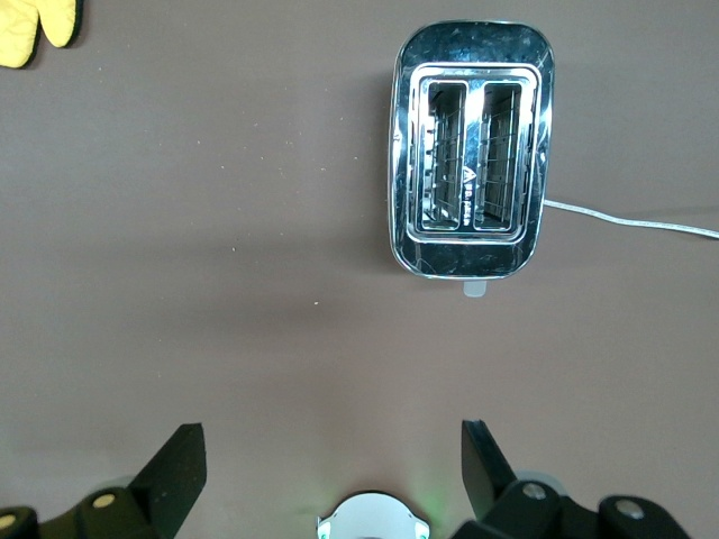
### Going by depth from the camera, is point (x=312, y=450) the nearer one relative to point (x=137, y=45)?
no

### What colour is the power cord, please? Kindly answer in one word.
White

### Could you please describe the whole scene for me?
A shiny two-slot toaster with a power cord sits on a plain, smooth surface. Part of a soft-looking object with rounded ends shows in the top left corner, and dark jointed gripper parts with a rounded device between them appear along the bottom edge.

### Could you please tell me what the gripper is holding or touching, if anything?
The gripper does not appear to be holding or touching anything.

